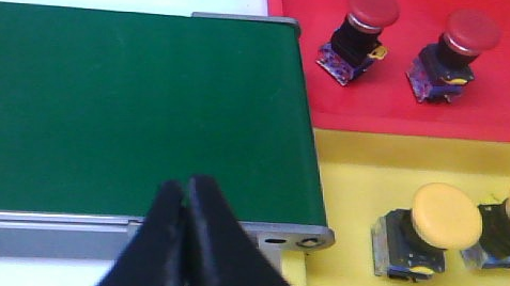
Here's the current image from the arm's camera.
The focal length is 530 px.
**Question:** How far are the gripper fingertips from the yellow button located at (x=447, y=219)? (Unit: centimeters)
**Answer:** 22.4 centimeters

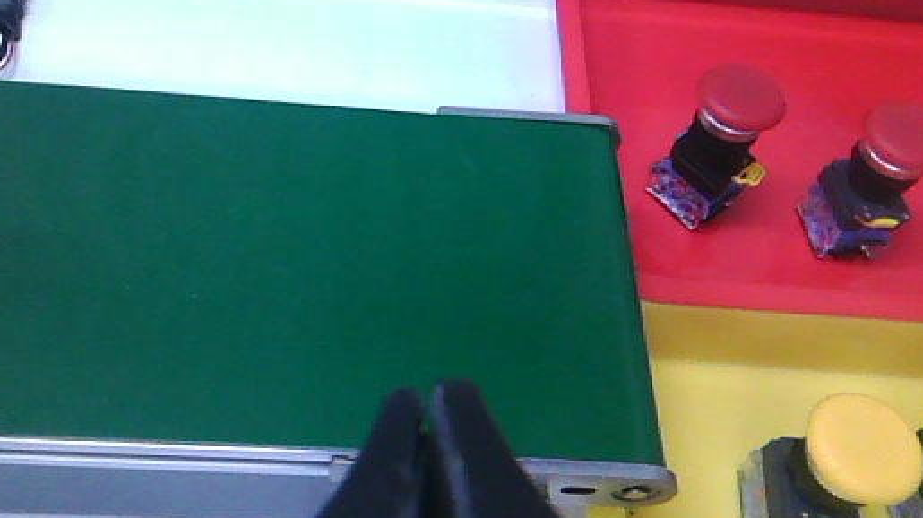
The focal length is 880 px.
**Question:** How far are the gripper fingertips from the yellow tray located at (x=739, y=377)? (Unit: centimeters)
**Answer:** 30.2 centimeters

